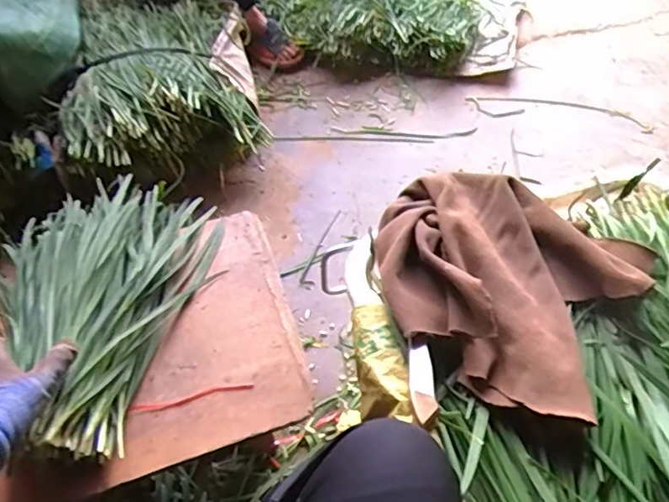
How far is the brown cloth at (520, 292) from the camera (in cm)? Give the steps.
Edges: (414, 180), (592, 424)
Actual size ≈ 33.8 cm
Size in the image = sqrt((592 - 414)^2 + (424 - 180)^2) = 302 px
Focal length ≈ 540 px
Distance from the camera = focal length * actual size / size in the image = 540 * 33.8 / 302 = 60.4 cm
